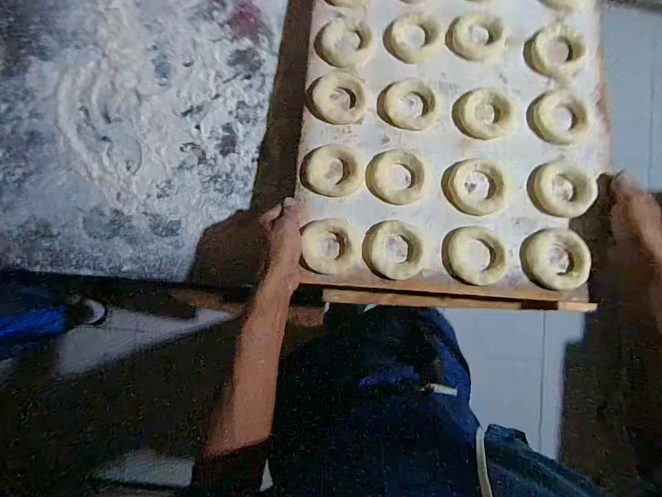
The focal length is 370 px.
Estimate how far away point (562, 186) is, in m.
0.466
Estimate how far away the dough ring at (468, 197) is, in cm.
47.6
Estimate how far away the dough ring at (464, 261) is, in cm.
46.3
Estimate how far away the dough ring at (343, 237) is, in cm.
47.7
